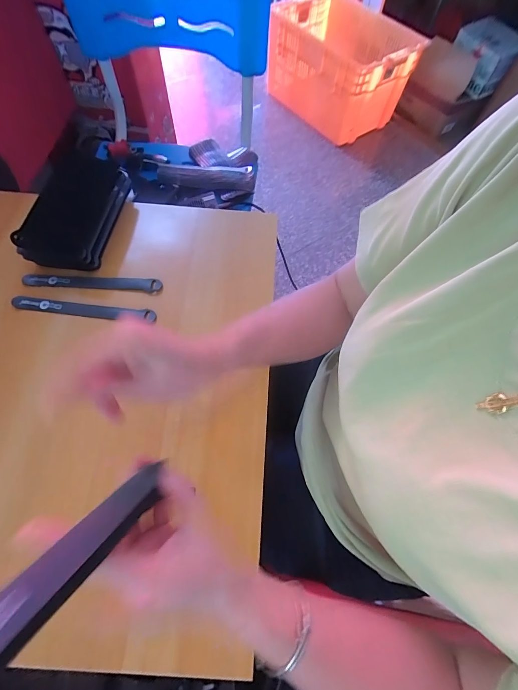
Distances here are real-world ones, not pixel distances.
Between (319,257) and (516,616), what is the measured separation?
4.009ft

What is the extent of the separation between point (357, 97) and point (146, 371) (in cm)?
261.0

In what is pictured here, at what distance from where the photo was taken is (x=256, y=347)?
323 millimetres

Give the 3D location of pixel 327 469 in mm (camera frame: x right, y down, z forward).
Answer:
(83, 151, 371)

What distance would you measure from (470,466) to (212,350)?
20.4 centimetres

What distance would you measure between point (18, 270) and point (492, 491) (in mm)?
632

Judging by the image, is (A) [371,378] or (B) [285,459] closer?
(A) [371,378]

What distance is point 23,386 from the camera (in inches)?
16.14

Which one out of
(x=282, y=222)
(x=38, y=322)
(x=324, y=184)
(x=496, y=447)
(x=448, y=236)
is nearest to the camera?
(x=496, y=447)

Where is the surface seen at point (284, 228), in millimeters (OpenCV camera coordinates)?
(110, -499, 1312)

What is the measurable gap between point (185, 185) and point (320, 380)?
0.53m

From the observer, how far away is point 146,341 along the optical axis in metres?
0.23

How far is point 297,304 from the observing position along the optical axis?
0.37 metres

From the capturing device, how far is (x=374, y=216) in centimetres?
32.3

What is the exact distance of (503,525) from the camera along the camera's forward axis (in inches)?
6.46

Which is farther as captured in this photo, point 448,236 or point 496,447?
point 448,236

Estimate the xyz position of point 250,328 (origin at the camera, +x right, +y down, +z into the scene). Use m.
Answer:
(-0.009, -0.018, 0.324)

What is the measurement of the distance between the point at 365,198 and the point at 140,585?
1.92m

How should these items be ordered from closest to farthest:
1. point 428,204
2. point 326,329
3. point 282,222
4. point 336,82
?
point 428,204
point 326,329
point 282,222
point 336,82

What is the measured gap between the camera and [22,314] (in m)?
0.45

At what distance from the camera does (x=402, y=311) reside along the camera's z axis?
229 millimetres

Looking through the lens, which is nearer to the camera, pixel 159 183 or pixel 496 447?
pixel 496 447

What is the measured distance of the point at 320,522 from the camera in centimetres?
41.4
